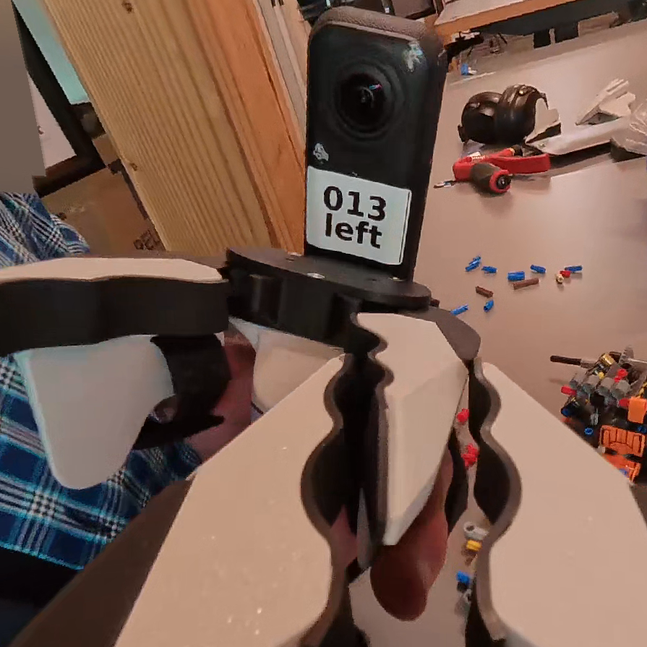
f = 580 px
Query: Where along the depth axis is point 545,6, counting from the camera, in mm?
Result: approximately 1726 millimetres
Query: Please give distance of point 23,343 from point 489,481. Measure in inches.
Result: approximately 4.0 inches
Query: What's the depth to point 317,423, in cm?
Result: approximately 10.6 centimetres
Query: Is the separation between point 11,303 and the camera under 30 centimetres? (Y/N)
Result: Y
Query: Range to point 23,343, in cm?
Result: approximately 13.5 centimetres
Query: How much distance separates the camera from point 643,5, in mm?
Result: approximately 1847 millimetres
